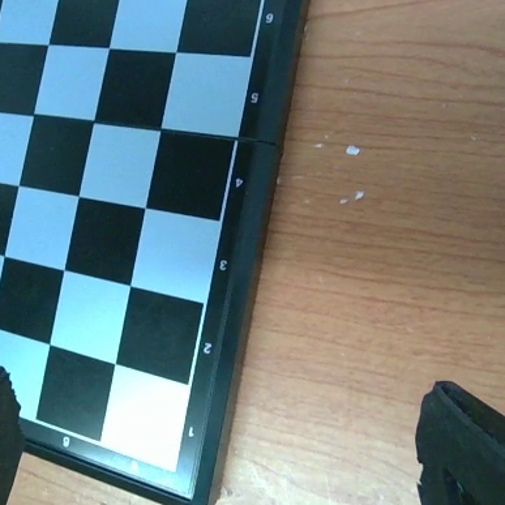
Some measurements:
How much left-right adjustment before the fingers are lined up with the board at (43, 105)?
left 8 centimetres
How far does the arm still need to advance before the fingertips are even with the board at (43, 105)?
15 centimetres
